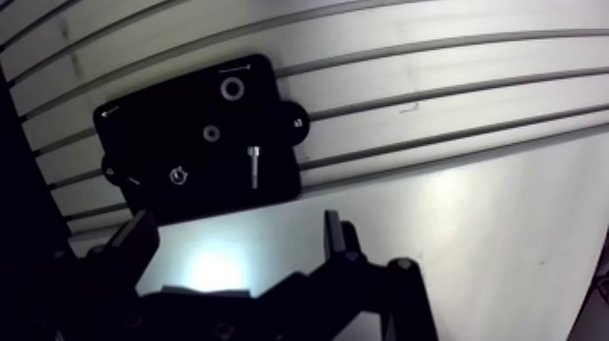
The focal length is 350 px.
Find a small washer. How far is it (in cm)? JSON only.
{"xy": [233, 97], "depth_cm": 32.5}
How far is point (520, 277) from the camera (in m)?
0.422
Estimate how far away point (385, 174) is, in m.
0.363
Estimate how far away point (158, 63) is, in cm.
31.6
